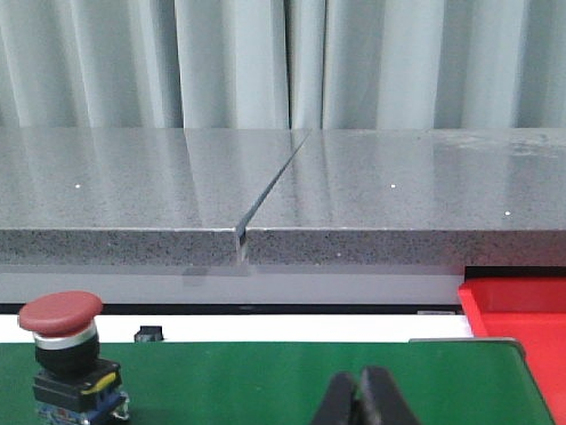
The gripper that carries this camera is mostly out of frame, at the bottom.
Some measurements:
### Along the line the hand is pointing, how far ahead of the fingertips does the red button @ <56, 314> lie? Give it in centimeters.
15 cm

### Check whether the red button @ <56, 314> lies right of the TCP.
No

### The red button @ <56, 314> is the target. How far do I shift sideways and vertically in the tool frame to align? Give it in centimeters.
Left by 15 cm; down by 5 cm

